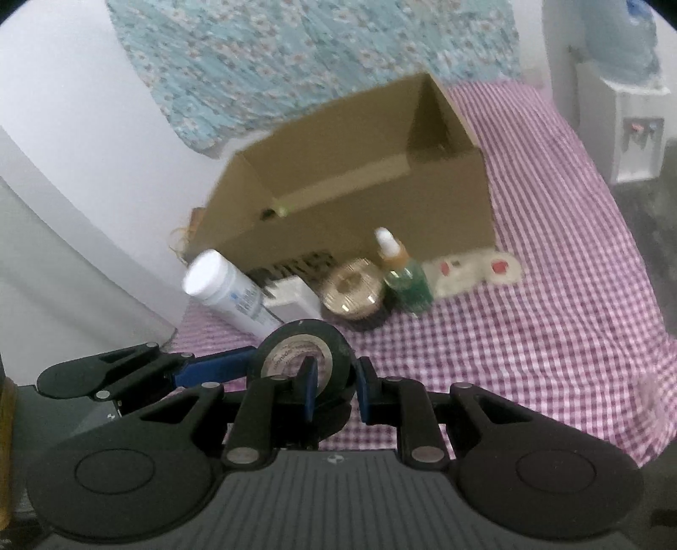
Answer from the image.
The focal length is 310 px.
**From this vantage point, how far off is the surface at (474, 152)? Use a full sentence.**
Measured from the camera, the surface at (474, 152) is 199 mm away.

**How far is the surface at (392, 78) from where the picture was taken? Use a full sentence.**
The depth at the surface at (392, 78) is 819 mm.

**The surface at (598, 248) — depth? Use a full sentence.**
From the viewpoint of this photo, the surface at (598, 248) is 218 mm away.

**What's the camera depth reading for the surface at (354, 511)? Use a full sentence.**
Measured from the camera, the surface at (354, 511) is 41 mm away.

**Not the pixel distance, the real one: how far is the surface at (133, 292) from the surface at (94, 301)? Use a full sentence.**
As the crow flies, the surface at (133, 292) to the surface at (94, 301) is 175 mm.

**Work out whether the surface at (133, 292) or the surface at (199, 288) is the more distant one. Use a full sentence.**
Of the surface at (133, 292) and the surface at (199, 288), the more remote from the camera is the surface at (133, 292).

